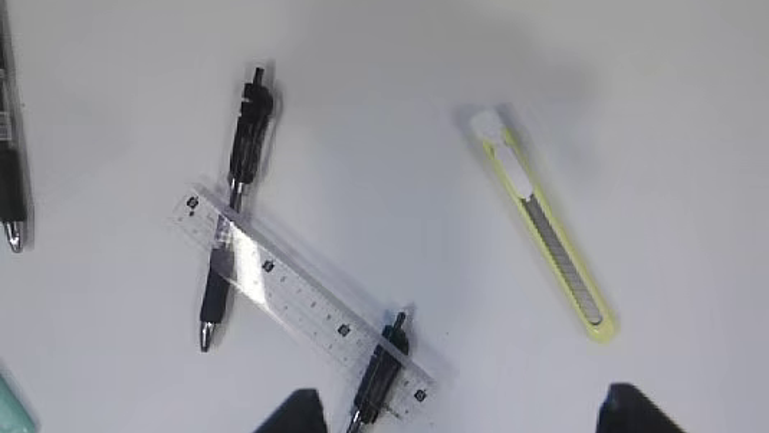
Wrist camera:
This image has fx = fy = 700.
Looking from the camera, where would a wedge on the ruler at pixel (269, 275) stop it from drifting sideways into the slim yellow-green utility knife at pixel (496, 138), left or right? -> Right
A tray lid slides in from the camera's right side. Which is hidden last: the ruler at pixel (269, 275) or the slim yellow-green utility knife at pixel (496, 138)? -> The ruler
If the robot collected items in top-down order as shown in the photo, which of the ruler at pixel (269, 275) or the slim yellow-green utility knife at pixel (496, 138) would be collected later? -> The ruler
